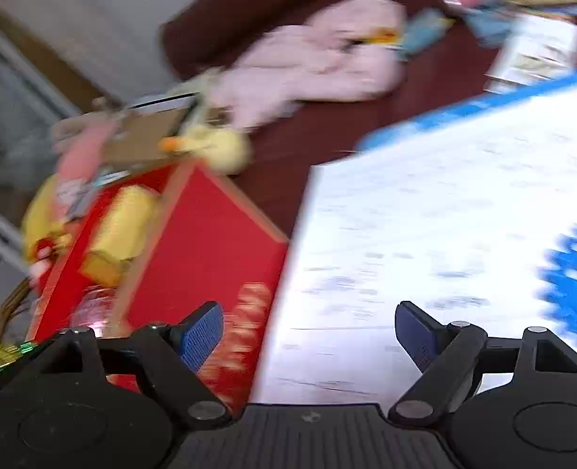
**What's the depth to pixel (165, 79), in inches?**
59.9

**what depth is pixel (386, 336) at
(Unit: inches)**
13.7

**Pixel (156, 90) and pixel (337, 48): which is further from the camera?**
pixel (156, 90)

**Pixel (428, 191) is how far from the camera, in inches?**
16.5

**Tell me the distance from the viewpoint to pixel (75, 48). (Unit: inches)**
49.1

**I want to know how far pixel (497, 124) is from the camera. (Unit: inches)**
15.7

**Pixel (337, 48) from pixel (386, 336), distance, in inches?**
31.2

